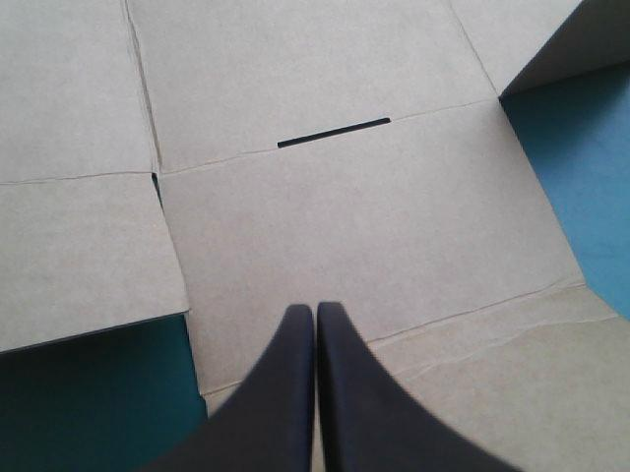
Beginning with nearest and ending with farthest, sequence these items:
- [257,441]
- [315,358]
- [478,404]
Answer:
[257,441] → [315,358] → [478,404]

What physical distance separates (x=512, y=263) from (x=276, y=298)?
0.110m

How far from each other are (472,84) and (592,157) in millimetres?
71

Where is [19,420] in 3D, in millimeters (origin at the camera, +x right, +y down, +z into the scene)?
(-112, 80, 189)

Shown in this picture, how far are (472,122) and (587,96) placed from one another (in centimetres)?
6.6

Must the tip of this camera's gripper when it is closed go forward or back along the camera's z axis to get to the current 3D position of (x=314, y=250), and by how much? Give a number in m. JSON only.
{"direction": "forward", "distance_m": 0.101}

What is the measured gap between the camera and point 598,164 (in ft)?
0.811

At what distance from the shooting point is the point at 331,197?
0.758ft

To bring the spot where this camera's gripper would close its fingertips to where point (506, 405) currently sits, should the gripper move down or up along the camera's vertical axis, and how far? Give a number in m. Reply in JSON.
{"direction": "down", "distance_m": 0.049}

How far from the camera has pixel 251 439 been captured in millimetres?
65

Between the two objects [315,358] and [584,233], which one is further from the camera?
[584,233]

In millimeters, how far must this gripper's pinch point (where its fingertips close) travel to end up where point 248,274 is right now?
99

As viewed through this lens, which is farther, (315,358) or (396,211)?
(396,211)

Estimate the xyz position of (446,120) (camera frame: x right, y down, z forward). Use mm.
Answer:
(70, -47, 251)

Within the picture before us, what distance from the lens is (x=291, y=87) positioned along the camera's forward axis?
25.1 centimetres

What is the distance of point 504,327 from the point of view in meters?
0.215

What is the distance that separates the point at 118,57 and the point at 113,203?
0.263 feet

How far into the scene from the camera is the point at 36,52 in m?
0.243

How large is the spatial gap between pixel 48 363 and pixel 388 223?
6.10 inches

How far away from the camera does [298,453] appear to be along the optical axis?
6.1cm

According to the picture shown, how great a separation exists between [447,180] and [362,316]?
0.080 metres

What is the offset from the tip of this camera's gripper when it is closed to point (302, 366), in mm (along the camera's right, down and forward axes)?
(-3, -4, -33)

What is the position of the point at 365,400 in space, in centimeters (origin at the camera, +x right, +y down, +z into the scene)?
(0.8, 2.9, 7.5)

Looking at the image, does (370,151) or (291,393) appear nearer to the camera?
(291,393)

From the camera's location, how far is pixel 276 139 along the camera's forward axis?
0.239 m

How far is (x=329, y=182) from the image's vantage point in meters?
0.234

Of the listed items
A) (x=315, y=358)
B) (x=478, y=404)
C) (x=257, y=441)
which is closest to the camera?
(x=257, y=441)
